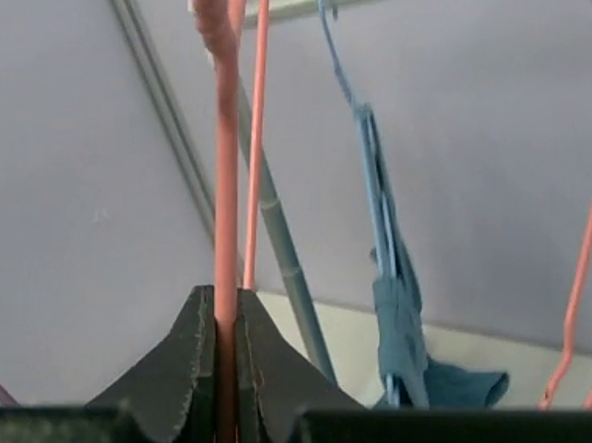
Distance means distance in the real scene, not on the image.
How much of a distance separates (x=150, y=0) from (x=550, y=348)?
0.728m

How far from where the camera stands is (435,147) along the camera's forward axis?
74.0 cm

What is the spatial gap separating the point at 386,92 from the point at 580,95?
0.688 ft

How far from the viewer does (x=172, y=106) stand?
0.986 meters

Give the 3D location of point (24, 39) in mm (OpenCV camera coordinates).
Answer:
(-378, -254, 814)

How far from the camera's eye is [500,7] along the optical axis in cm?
60.8

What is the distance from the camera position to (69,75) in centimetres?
86.9

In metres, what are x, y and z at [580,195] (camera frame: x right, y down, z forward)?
(0.294, -0.027, 0.667)

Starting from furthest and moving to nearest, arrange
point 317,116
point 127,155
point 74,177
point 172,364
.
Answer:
point 127,155 → point 74,177 → point 317,116 → point 172,364

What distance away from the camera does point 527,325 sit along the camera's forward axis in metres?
0.804

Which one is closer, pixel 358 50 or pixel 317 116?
pixel 358 50

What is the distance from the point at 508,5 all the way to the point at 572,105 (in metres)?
0.115

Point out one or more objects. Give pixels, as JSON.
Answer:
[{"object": "pink wire", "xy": [224, 155]}]

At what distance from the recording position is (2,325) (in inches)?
32.26

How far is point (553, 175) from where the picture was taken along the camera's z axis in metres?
0.672

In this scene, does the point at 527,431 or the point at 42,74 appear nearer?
the point at 527,431

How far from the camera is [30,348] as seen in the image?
0.852 metres

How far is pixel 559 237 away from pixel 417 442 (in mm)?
731
